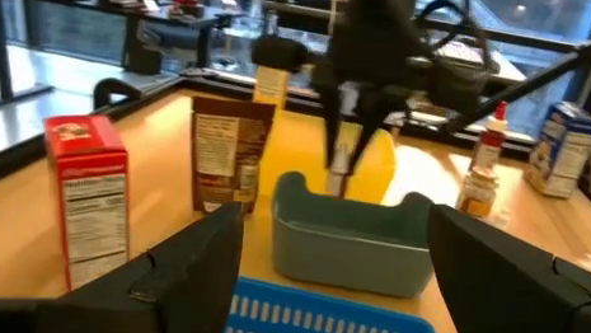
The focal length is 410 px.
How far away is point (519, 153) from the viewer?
730mm

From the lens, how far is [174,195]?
451 mm

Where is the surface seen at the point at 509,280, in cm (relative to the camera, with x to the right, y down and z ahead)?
(3.7, 2.0, 7.2)

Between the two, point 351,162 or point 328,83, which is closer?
point 328,83

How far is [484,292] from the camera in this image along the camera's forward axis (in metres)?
0.080

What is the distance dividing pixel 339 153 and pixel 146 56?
328.1cm

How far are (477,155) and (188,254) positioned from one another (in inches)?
23.79

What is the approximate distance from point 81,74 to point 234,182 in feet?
11.228

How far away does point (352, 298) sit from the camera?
350 mm

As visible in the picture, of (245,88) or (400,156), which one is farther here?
(245,88)

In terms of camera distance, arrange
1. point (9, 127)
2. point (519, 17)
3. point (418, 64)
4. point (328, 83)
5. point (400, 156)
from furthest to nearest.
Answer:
point (519, 17) > point (9, 127) > point (400, 156) > point (328, 83) > point (418, 64)

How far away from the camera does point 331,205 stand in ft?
1.394

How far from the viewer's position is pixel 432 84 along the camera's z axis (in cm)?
31.7

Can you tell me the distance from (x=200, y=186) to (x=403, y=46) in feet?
0.784

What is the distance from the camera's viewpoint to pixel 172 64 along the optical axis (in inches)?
129.53

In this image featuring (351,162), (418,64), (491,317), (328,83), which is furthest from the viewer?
(351,162)

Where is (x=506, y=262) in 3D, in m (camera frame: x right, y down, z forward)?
(0.037, 0.017, 0.073)

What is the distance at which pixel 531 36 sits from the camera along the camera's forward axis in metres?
2.977

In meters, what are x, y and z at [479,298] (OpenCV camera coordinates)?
(0.036, 0.026, 0.082)

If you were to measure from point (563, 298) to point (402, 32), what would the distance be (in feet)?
0.796

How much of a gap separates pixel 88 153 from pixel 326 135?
0.607ft

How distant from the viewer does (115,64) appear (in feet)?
11.294

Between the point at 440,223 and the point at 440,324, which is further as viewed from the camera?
the point at 440,324
